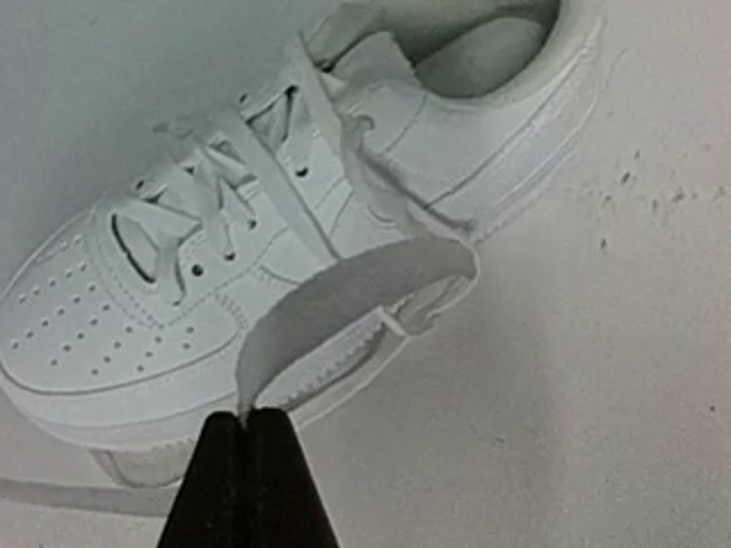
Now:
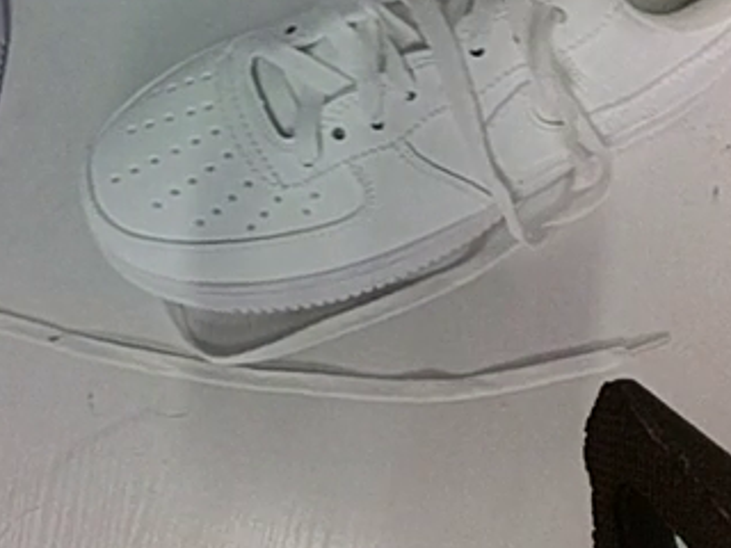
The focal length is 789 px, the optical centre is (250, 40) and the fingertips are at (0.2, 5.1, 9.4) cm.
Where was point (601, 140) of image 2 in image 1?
[452, 226]
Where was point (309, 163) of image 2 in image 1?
[177, 301]
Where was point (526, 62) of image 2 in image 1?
[344, 174]
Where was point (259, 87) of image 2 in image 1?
[121, 241]
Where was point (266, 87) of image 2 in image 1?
[126, 240]
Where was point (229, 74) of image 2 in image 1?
[95, 234]
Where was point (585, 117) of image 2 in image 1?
[426, 209]
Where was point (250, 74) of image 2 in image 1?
[111, 231]
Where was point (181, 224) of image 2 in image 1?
[79, 376]
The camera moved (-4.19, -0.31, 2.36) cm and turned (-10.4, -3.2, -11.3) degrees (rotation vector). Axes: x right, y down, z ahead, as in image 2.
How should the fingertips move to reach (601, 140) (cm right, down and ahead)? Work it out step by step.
Match in image 1: (452, 226)
Lens distortion: too large to triangulate
Depth ≈ 24.5 cm
Right of the camera ≈ 11.8 cm
Down from the camera ≈ 3.3 cm
Offset = (right, down, depth) - fingertips = (11.8, 3.3, 24.5) - (0.2, 5.1, 9.4) = (11.6, -1.8, 15.1) cm
Is that point where the fingertips would close? no
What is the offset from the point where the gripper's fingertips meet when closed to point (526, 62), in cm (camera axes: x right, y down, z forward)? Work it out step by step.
Match in image 1: (344, 174)
Lens distortion: small
With the camera's turn undone = (344, 174) rotated by (10.4, 3.2, 11.3) degrees = (373, 51)
Shift in x = 373 - 526 = -153 px
Pixels from centre = 373 - 250 = 123 px
Depth = (focal length × move right - pixels from centre × move ahead) / shift = (789 × (-4.19) - 123 × 2.36) / (-153) = (-3305.91 - 290.28) / (-153) = -3596.19 / (-153) = 23.5 cm
Right of the camera ≈ 8.6 cm
Down from the camera ≈ 0.7 cm
Offset = (right, down, depth) - fingertips = (8.6, 0.7, 23.5) - (0.2, 5.1, 9.4) = (8.4, -4.4, 14.1) cm
Is that point where the fingertips would close? no
